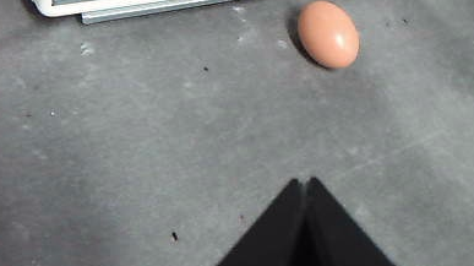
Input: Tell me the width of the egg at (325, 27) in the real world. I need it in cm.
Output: 4.4 centimeters
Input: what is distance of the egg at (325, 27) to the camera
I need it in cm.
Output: 43.7 centimeters
